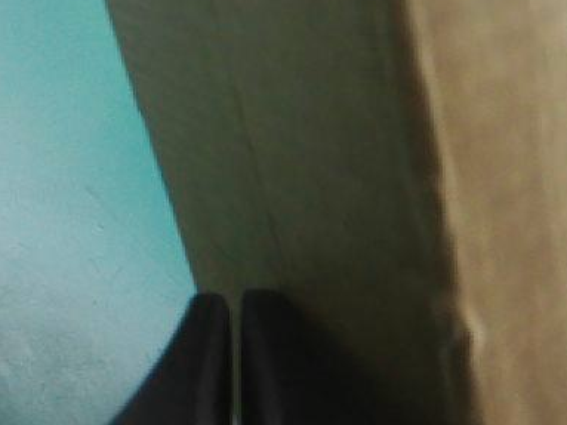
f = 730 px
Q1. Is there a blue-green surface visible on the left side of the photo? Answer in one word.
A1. Yes

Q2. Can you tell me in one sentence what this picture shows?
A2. A blurry close-up shows a large brown, cardboard-like object on a blue-green surface, with dark gripper fingertips at the bottom edge.

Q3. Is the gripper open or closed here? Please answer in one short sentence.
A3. The gripper looks nearly closed, with only a thin gap between its fingers.

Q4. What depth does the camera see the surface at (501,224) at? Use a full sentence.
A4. Looking through the camera, the surface at (501,224) is about 7.9 centimetres away.

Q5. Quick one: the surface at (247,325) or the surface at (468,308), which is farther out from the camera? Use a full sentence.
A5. Given the surface at (468,308) and the surface at (247,325), the farther one from the lens is the surface at (247,325).

